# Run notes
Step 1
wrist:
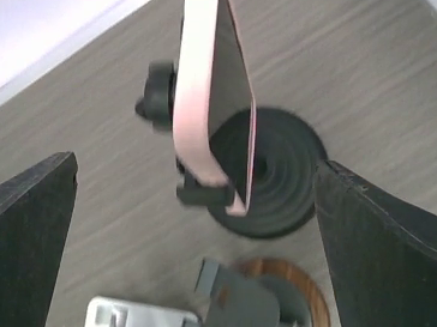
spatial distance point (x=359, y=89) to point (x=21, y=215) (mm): 338
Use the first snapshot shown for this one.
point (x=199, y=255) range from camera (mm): 412
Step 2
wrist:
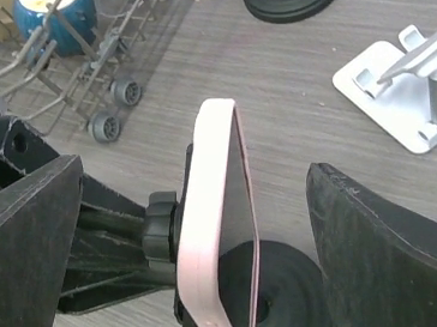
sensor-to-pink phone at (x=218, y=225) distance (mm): 151
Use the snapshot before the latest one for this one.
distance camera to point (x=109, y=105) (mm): 481
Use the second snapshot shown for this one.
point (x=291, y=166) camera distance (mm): 421
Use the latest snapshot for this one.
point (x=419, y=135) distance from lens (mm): 383
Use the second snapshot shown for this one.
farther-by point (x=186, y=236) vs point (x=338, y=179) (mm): 27
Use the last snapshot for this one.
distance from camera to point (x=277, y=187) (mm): 416
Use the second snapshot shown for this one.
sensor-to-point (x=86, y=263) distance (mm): 201
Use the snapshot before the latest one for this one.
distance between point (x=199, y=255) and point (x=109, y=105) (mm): 182
